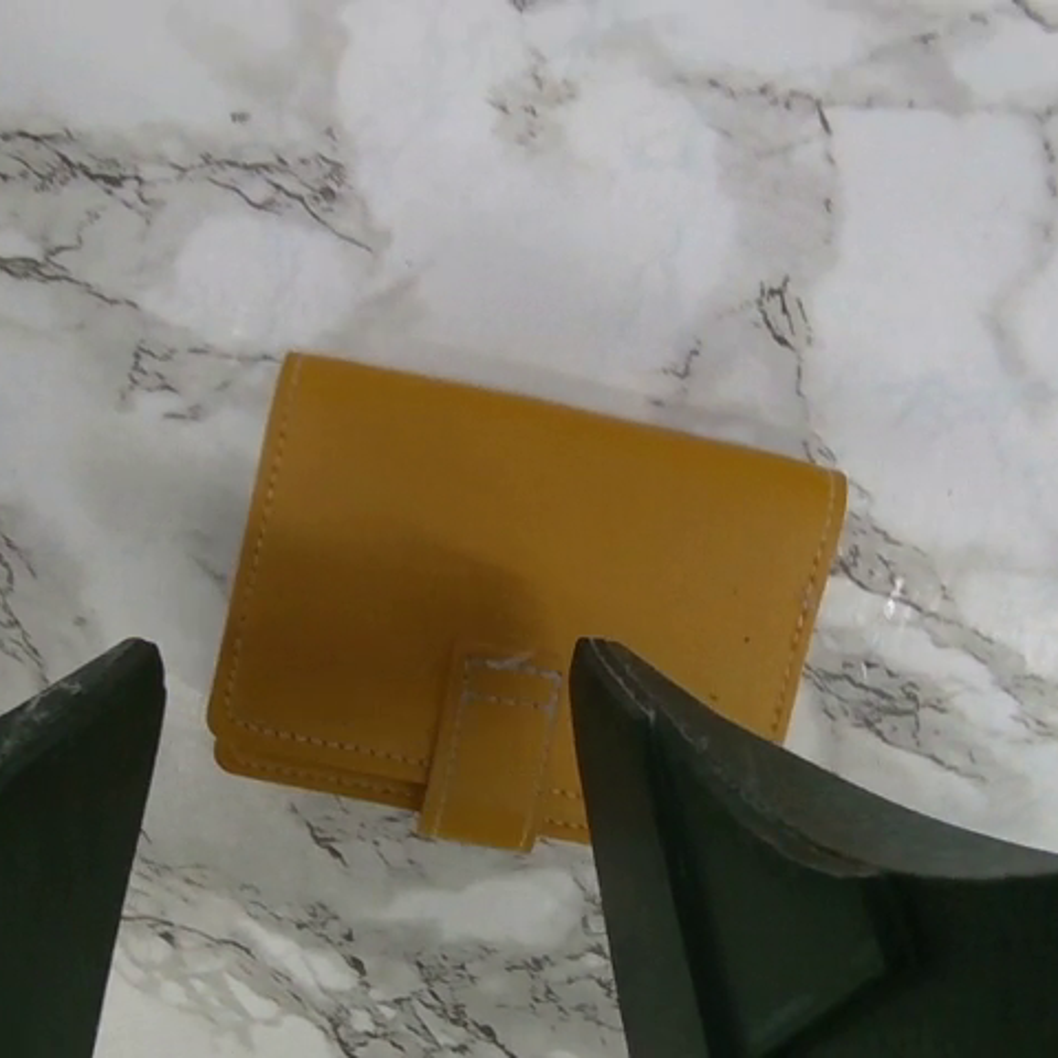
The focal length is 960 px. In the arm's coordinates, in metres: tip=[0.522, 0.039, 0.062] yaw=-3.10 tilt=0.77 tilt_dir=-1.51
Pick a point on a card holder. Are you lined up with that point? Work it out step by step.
Card holder: pixel (481, 527)
Where the gripper would land if lowered vertically: (377, 634)
Error right in the picture ≈ 0.018 m
Error up in the picture ≈ 0.018 m
Picture right, in the arm's axes = (cos(yaw), sin(yaw)) = (cos(-3.10), sin(-3.10)) = (-0.999, -0.042)
Picture up, in the arm's axes = (-sin(yaw), cos(yaw)) = (0.042, -0.999)
Move = error right · picture right + error up · picture up = 0.018 · (-0.999, -0.042) + 0.018 · (0.042, -0.999) = (-0.017, -0.019) m
New position = tip + move = (0.522, 0.039) + (-0.017, -0.019) = (0.505, 0.020) m
Length of the move = √((-0.017)² + (-0.019)²) = 0.025 m
Lined up (within 0.02 m)? 0.025 ≥ 0.02, so no
